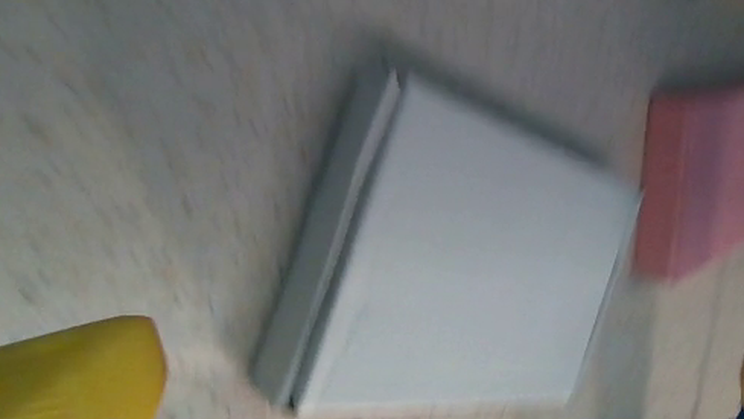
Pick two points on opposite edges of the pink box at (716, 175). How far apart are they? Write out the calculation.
Actual size ≈ 13.1 cm
Opposite edges: (708, 261), (725, 88)
Size in the image = √((725 − 708)² + (261 − 88)²) = 174 px
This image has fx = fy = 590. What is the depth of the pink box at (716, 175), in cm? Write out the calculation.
Depth = focal length × actual size ÷ size in the image = 590 × 13.1 ÷ 174 = 44.4 cm
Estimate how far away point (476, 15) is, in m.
0.286
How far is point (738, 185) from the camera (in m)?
0.464
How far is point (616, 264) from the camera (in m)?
0.351
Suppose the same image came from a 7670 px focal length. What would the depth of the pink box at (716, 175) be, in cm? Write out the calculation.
Depth = focal length × actual size ÷ size in the image = 7670 × 13.1 ÷ 174 = 577.5 cm
